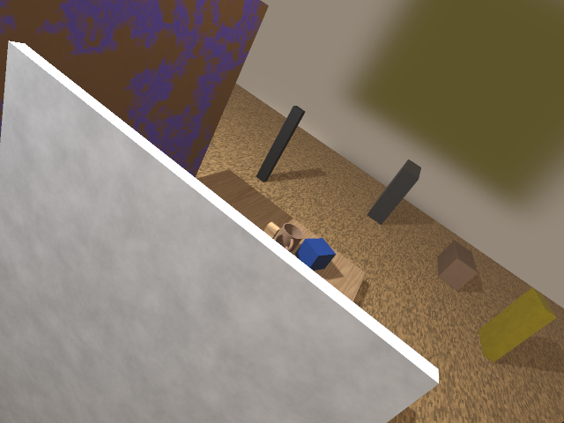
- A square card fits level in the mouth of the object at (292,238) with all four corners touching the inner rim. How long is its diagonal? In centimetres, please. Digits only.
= 7
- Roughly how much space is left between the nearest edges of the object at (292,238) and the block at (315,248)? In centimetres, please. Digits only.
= 1
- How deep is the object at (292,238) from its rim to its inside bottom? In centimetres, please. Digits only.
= 5
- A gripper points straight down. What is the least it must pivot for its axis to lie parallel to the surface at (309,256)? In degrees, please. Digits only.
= 0
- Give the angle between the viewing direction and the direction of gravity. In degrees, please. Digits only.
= 63
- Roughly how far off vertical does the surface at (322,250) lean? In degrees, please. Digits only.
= 88
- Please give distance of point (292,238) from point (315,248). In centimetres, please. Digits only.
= 8
